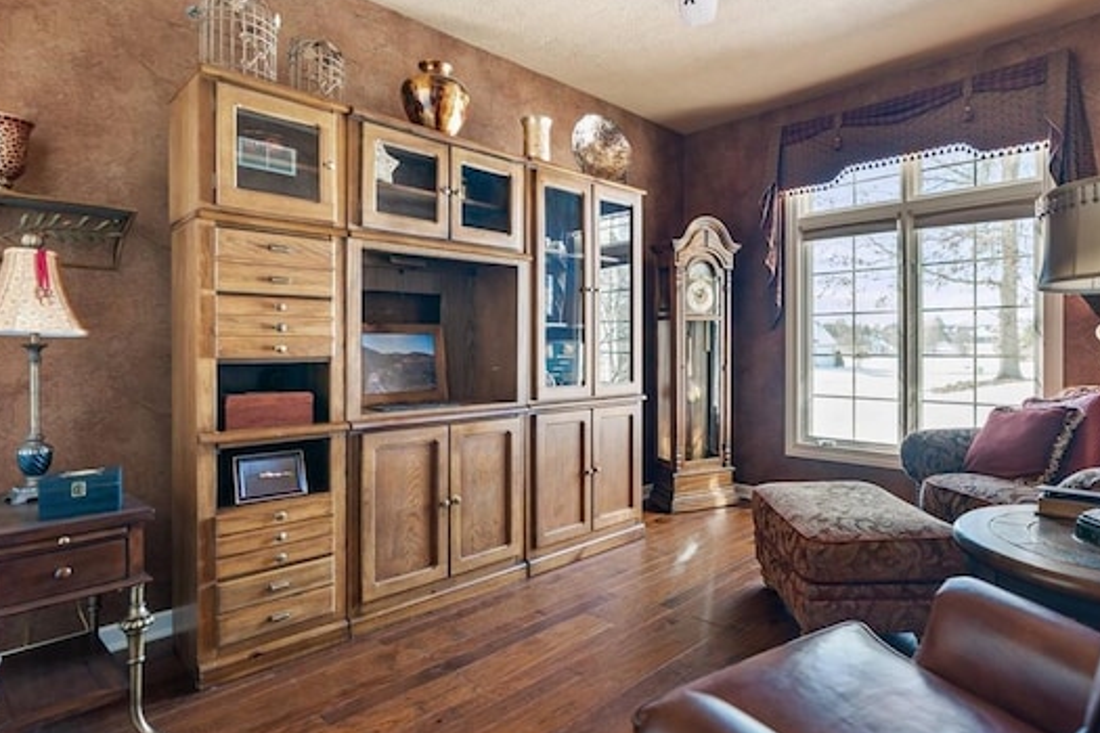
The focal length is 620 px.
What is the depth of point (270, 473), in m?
2.24
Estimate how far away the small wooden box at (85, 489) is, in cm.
172.9
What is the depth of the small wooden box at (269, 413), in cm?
221.3
